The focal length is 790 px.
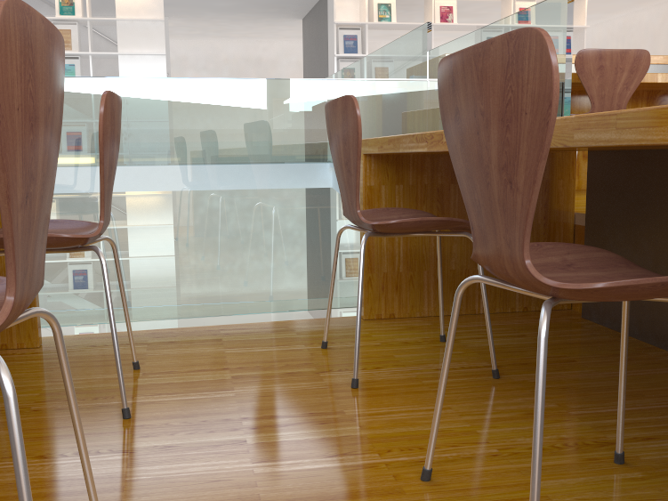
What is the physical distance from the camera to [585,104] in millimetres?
4537

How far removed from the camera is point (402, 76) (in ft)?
15.9

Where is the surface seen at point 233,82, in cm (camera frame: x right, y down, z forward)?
(-32, -53, 253)

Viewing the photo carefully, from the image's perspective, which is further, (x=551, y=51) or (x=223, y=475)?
(x=223, y=475)

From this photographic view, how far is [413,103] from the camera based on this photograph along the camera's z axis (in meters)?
2.70

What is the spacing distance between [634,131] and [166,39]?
978cm

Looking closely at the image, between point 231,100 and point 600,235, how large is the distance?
4.13 feet

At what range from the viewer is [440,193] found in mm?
2676

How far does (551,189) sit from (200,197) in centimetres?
120

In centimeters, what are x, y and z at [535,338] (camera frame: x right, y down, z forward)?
(61, 27, 238)

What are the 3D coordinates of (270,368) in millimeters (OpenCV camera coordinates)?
(-167, 312, 2068)

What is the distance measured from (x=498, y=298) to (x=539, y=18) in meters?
1.09

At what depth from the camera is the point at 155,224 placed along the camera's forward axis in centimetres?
251

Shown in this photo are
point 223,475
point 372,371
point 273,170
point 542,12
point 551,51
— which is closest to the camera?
point 551,51

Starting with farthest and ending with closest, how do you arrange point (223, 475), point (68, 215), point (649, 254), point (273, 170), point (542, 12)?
1. point (542, 12)
2. point (273, 170)
3. point (68, 215)
4. point (649, 254)
5. point (223, 475)

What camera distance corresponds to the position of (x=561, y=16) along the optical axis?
2.85 m

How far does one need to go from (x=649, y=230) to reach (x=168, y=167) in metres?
1.46

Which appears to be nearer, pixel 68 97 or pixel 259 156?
pixel 68 97

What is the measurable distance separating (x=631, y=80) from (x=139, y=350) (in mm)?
2770

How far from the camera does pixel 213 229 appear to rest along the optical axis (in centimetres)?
256

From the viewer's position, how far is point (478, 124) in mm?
1059

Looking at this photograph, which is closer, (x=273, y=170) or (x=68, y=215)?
(x=68, y=215)

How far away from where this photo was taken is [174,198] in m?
2.52
